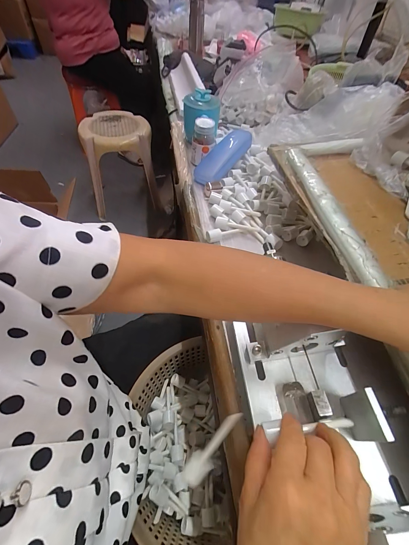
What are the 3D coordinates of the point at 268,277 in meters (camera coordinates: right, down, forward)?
(0.050, 0.004, 0.199)

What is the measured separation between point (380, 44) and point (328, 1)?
1.749 ft

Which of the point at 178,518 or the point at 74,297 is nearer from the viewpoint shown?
the point at 74,297

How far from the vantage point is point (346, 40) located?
1.02 meters

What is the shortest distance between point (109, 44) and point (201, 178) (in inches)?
70.83

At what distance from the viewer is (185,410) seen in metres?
0.48

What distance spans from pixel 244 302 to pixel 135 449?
0.20m

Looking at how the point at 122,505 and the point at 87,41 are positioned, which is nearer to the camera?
the point at 122,505

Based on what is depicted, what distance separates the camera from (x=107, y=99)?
2.11 metres

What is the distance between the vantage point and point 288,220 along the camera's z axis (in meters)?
0.46

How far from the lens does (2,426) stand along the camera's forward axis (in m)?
0.14

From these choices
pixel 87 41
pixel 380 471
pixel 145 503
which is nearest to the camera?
pixel 380 471

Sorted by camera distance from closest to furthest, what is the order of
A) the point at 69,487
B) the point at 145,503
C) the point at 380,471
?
the point at 69,487, the point at 380,471, the point at 145,503

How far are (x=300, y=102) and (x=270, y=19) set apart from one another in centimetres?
119.8

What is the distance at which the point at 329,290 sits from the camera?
0.19m

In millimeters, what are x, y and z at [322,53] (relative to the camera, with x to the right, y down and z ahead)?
(549, -1020, 1198)

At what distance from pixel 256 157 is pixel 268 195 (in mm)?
95

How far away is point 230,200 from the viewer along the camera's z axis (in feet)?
1.55

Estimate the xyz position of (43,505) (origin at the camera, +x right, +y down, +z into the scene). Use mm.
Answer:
(-90, 130, 143)

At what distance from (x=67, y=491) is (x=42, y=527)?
18 millimetres

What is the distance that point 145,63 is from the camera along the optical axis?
7.355 ft

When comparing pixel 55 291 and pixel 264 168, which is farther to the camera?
pixel 264 168

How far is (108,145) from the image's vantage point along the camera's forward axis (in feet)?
3.93
